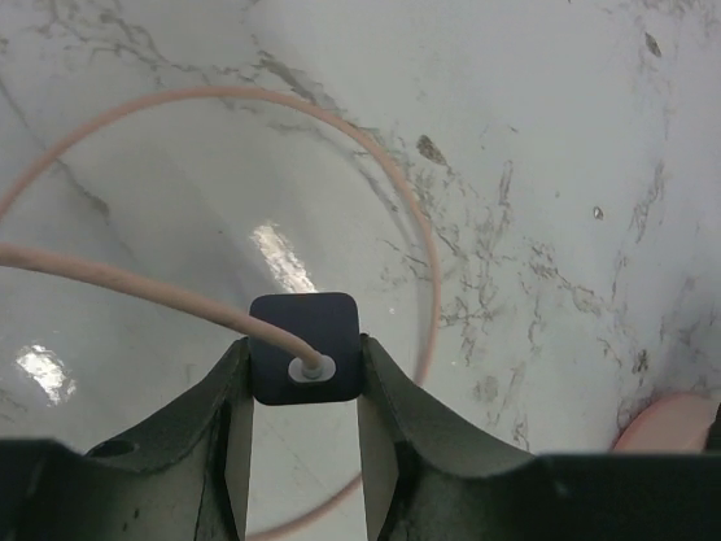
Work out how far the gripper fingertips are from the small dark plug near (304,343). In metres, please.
I estimate 0.028 metres.
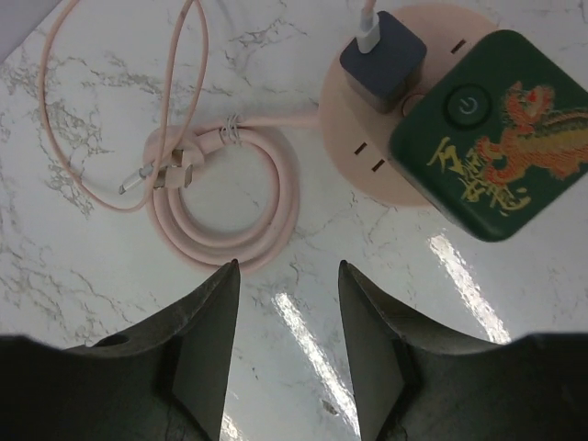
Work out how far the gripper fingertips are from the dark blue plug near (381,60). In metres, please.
I estimate 0.096 metres.
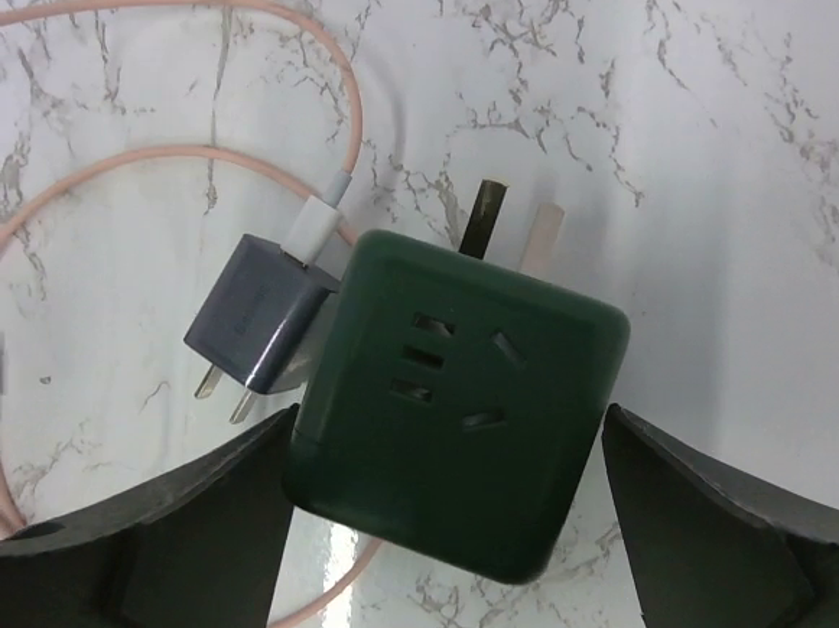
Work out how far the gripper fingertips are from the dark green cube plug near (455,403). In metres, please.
I estimate 0.046 metres.
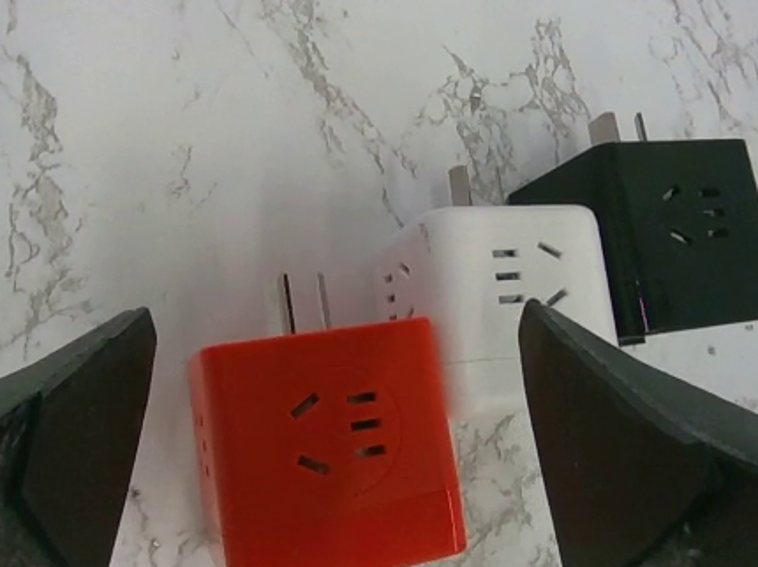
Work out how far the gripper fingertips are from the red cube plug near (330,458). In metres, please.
I estimate 0.035 metres.
